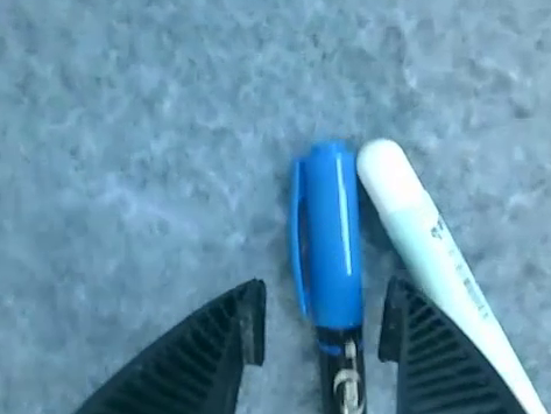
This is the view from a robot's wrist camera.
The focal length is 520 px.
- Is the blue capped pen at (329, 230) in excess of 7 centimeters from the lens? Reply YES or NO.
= YES.
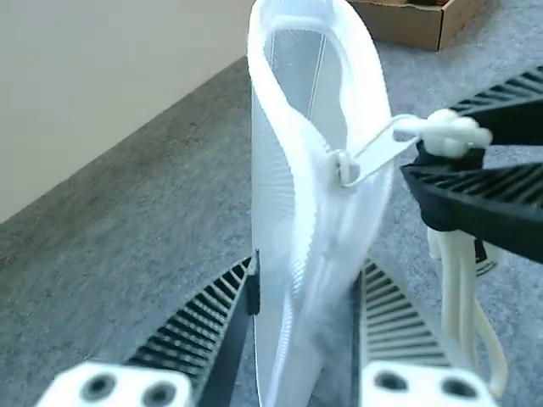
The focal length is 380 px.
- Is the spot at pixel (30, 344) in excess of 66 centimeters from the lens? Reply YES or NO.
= NO.
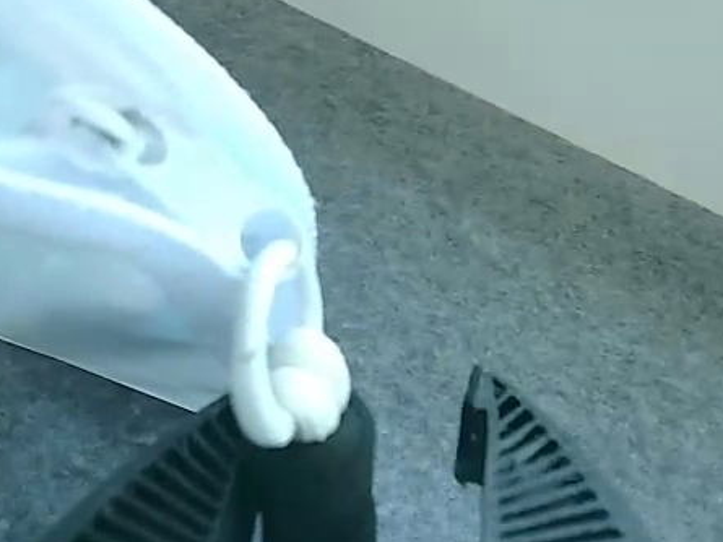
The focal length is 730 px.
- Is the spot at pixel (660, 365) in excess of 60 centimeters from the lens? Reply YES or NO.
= NO.
